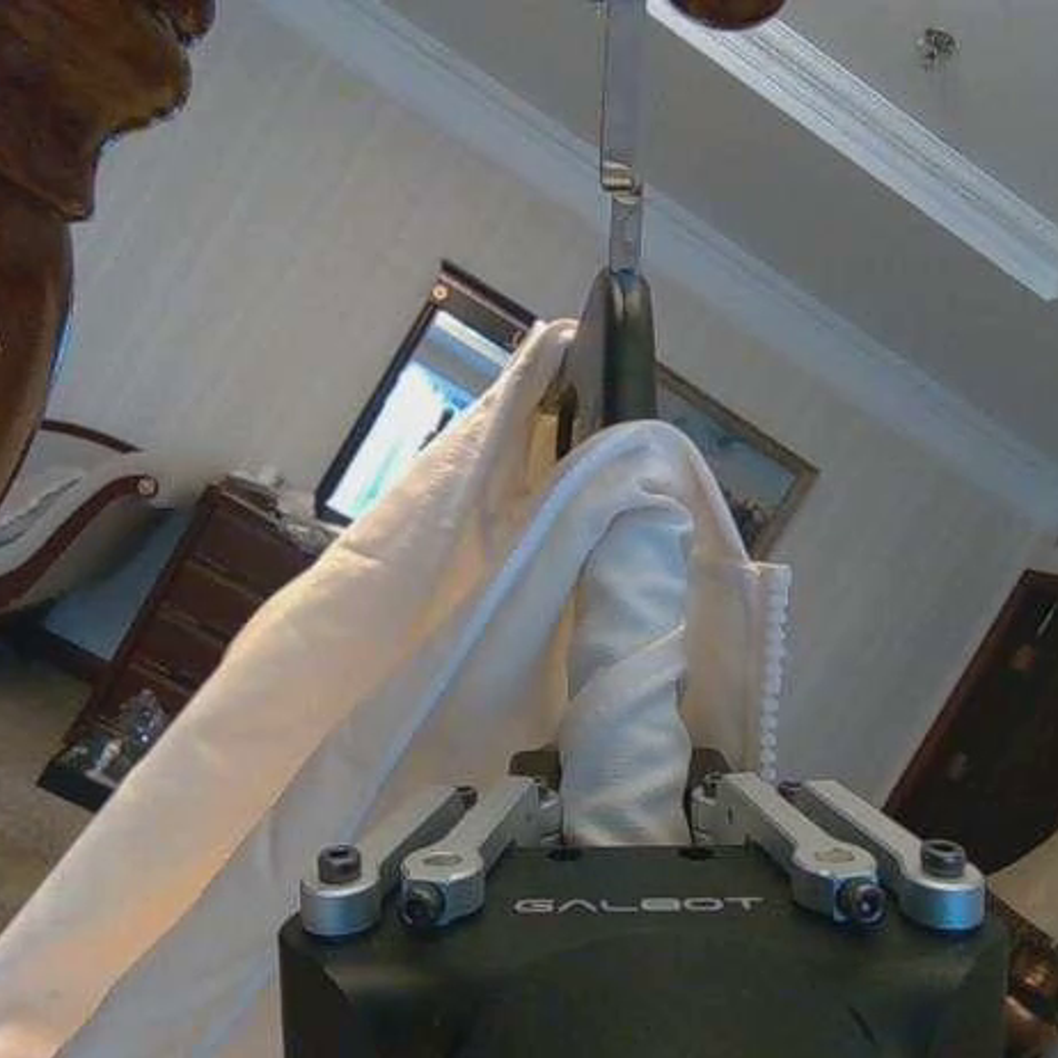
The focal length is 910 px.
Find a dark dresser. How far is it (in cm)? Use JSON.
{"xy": [234, 555], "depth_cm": 269.5}
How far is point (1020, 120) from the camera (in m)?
2.07
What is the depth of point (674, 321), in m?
3.31
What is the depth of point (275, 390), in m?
3.14
